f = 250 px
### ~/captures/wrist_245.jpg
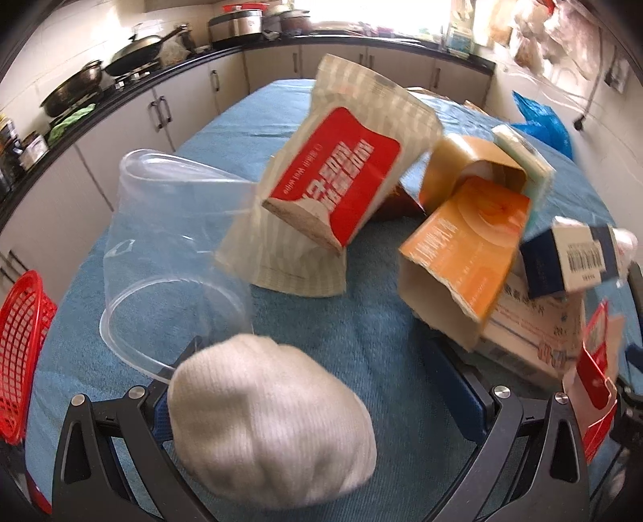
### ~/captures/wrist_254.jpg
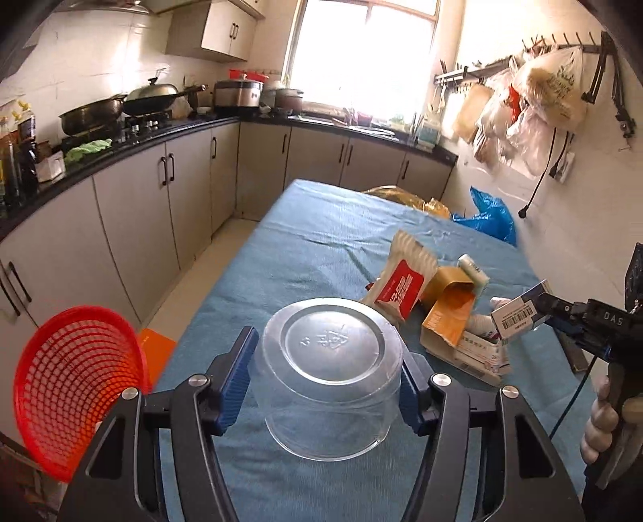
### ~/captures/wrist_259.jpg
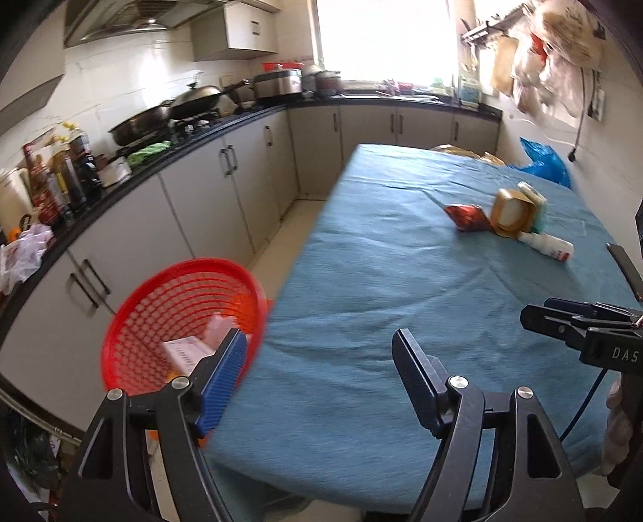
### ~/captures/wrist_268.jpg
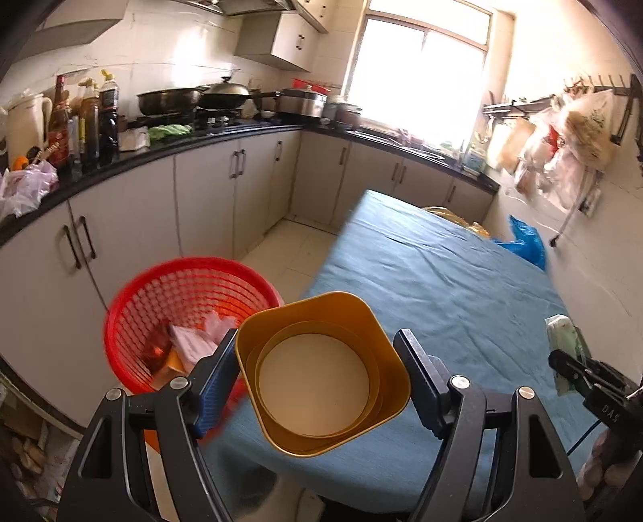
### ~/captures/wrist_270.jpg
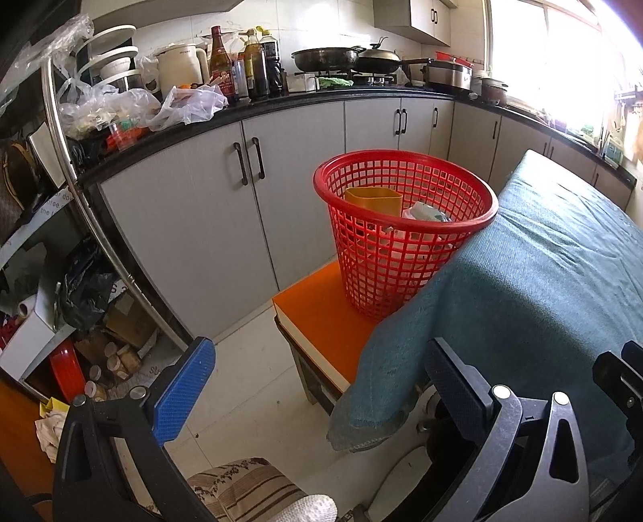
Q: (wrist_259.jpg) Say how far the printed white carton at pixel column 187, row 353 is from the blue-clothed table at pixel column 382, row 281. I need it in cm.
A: About 24.4 cm
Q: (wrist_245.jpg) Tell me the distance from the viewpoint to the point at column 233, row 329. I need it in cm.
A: About 11.5 cm
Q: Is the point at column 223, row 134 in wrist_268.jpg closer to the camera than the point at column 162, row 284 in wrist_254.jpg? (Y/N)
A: Y
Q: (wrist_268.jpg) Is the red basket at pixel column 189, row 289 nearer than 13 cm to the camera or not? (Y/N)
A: N
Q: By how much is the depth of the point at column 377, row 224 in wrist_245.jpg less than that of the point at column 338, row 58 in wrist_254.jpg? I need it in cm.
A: 134.8 cm
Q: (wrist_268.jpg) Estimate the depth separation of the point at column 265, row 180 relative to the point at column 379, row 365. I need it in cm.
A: About 124.8 cm
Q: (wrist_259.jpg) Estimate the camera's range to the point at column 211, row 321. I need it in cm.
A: About 31.8 cm
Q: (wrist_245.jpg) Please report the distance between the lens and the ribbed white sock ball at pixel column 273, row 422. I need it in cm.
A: About 5.5 cm
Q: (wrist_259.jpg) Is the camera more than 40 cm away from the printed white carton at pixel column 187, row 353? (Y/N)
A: N
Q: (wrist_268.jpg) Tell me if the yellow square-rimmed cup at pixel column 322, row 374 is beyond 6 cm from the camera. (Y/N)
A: Y
